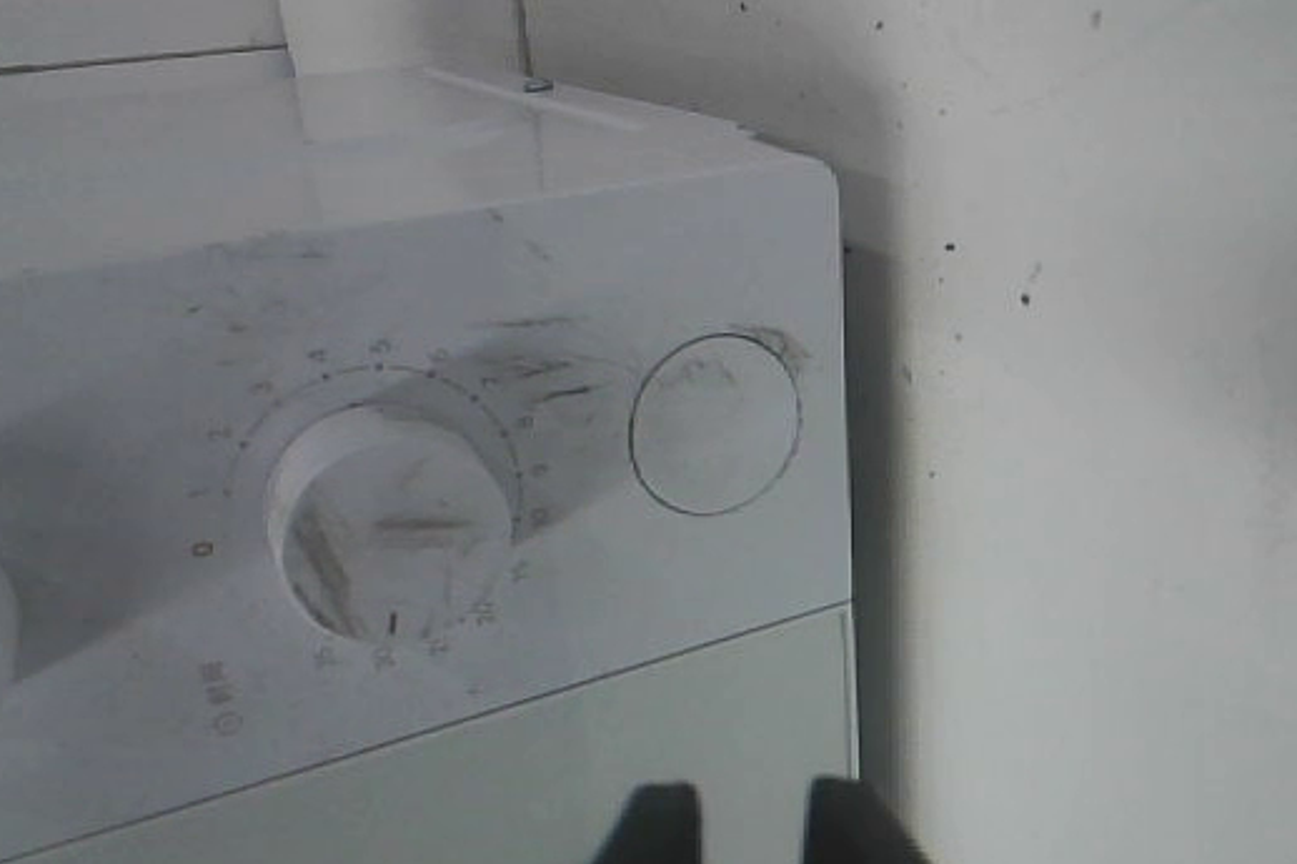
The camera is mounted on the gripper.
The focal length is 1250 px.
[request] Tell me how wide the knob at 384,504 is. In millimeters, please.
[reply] 36 mm
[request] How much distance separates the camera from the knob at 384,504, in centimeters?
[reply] 19.7 cm
